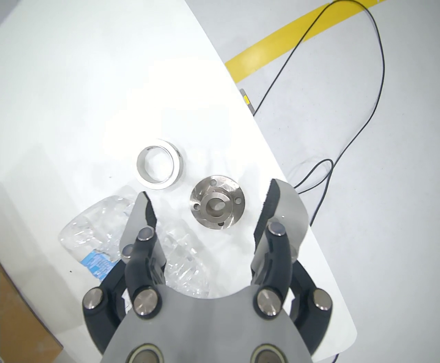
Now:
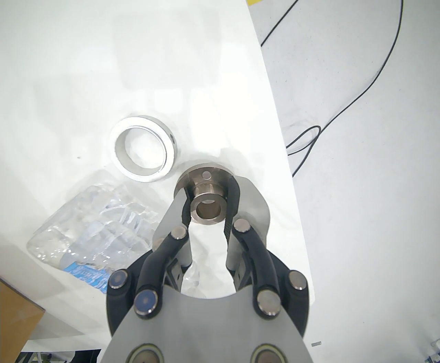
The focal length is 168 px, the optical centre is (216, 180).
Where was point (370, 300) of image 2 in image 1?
[438, 356]
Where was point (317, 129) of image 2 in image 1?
[328, 162]
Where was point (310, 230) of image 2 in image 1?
[353, 278]
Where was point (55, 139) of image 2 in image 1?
[96, 163]
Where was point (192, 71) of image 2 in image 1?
[189, 106]
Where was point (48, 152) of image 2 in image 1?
[89, 174]
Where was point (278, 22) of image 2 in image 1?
[272, 83]
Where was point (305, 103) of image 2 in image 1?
[311, 142]
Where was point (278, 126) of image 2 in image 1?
[258, 135]
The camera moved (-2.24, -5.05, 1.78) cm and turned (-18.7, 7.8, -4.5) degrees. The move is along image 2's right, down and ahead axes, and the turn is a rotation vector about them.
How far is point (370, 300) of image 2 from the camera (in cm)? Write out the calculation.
Same point in image 1: (438, 356)
Lens distortion: too large to triangulate
Depth by eye ≈ 116.0 cm
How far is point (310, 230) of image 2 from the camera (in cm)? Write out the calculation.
Same point in image 1: (353, 278)
Lens distortion: too large to triangulate
Depth by eye ≈ 88.4 cm
